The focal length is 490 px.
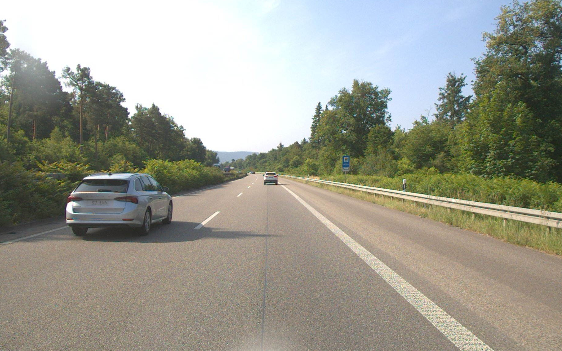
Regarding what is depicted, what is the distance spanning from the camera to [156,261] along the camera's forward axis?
8485 millimetres

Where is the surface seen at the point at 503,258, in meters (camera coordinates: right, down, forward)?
(4.09, 1.45, 9.11)

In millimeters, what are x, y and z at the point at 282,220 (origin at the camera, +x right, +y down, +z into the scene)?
(55, 1370, 15883)

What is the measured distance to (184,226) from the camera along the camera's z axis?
13946 millimetres

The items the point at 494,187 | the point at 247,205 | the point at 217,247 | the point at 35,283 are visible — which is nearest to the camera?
the point at 35,283

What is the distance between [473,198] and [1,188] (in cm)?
1356

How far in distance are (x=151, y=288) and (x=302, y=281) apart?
207 centimetres

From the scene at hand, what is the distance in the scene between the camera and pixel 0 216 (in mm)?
12250

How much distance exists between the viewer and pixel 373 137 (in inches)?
2936

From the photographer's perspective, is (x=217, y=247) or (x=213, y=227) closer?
(x=217, y=247)

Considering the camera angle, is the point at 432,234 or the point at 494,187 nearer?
the point at 432,234

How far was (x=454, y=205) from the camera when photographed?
16308mm

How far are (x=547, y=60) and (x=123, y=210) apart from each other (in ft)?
153

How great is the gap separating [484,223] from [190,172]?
32490mm

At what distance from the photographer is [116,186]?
10.1 metres

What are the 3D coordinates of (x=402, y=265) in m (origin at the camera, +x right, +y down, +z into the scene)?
(2.01, 1.43, 8.20)

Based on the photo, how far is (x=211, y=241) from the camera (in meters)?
11.0

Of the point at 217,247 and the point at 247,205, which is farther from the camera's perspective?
the point at 247,205

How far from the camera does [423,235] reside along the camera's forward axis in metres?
12.4

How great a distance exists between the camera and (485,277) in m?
7.39

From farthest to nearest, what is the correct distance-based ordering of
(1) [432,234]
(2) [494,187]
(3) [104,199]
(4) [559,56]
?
1. (4) [559,56]
2. (2) [494,187]
3. (1) [432,234]
4. (3) [104,199]

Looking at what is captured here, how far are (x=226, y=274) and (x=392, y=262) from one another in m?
3.01

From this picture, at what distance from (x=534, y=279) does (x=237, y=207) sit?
49.8 ft
